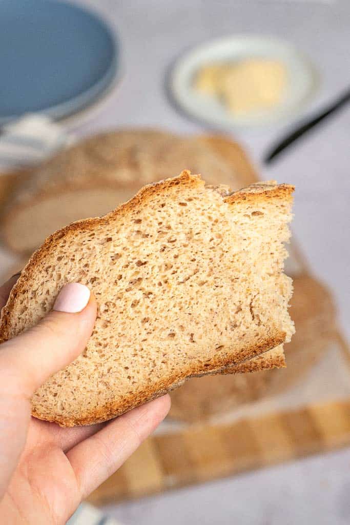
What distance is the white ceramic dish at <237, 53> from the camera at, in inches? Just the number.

33.4

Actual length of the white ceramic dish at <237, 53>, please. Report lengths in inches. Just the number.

5.5

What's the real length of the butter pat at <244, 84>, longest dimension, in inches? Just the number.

3.3

